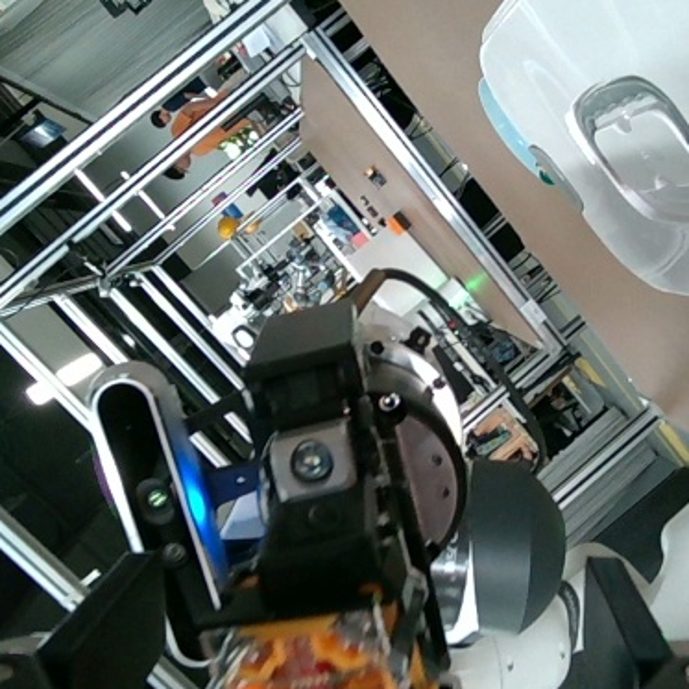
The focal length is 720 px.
How far apart are the fingertips and the snack package at pixel 326,680?
~0.037 meters
